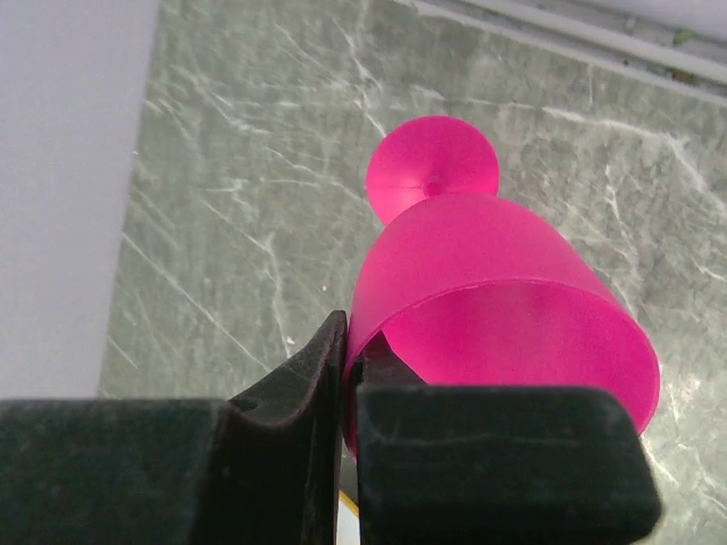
The z-distance from the camera to the spot at (544, 273) is 0.102 m.
The z-distance from the camera to the spot at (540, 182) is 0.357 m.
Relative to the camera, the spot at (280, 220) sits at a depth of 0.453 m.
Measured from the camera, the spot at (312, 122) is 0.417 m away.
From where the picture was taken, the spot at (427, 332) is about 0.172 m away.
Between the spot at (280, 220) and the spot at (312, 122), the distance is 0.103 m.
